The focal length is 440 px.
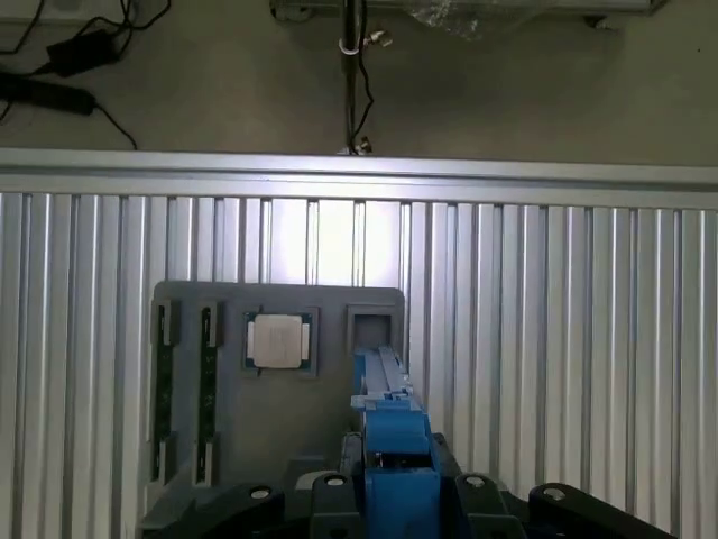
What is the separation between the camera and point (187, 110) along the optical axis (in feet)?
3.953

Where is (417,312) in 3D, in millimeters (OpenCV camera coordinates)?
(50, 32, 374)

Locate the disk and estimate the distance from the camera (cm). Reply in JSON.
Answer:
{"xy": [393, 434], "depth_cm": 11.2}

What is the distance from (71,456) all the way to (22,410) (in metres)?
0.056

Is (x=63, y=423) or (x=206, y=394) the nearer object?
(x=206, y=394)

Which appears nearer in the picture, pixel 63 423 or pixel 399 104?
pixel 63 423

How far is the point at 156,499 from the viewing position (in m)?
0.354

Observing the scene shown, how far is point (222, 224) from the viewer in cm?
37.2

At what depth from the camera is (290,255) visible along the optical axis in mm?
372

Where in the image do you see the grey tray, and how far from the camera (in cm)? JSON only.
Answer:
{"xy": [327, 394], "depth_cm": 35.9}

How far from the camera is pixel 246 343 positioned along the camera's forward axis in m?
0.347

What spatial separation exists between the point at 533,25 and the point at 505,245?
45.81 inches

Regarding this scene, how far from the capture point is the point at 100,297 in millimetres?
368

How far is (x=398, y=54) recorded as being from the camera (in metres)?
1.222

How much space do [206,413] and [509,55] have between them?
1273 mm

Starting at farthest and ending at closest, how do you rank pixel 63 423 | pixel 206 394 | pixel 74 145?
pixel 74 145
pixel 63 423
pixel 206 394

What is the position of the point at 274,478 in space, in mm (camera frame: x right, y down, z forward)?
(-68, 166, 356)

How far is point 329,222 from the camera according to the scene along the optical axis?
1.227ft

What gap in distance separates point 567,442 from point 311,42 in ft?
3.936
